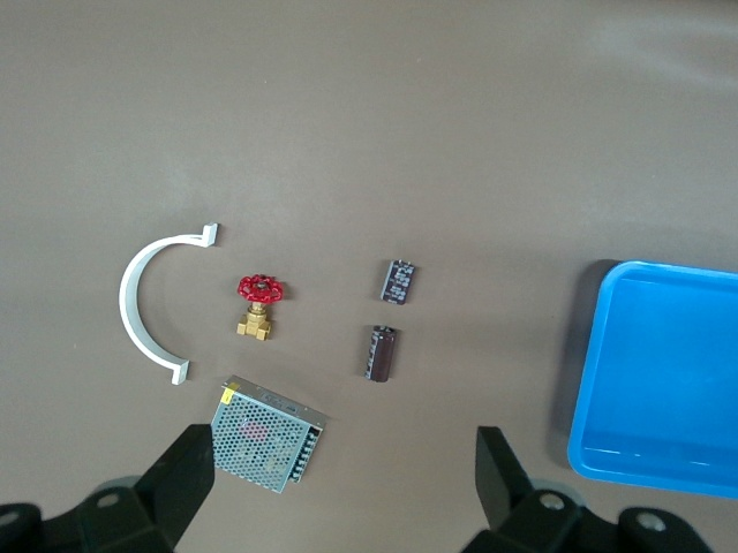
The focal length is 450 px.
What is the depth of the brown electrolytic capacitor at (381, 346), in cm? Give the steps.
Physical size ≈ 6.3 cm
Edges: (376, 380), (385, 327)
Size in pixels = sqrt((385 - 376)^2 + (380 - 327)^2) = 54 px
Distance = focal length * physical size / size in pixels = 450 * 6.3 / 54 = 52.5 cm
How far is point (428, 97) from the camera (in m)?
0.51
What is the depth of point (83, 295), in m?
0.55
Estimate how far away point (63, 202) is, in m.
0.54
